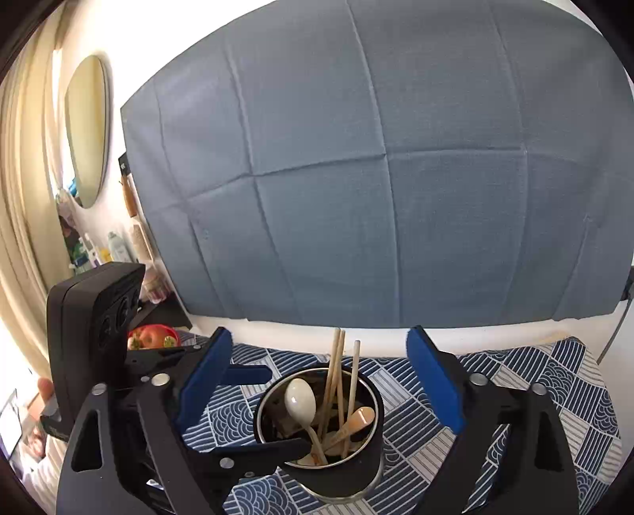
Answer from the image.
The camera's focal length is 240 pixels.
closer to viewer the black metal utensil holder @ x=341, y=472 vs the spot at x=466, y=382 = spot at x=466, y=382
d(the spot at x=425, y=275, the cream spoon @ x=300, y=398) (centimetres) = 26.8
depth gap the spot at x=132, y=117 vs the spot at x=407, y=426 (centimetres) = 11.5
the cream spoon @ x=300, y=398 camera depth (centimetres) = 18.5
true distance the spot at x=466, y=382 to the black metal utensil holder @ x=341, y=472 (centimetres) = 12.0
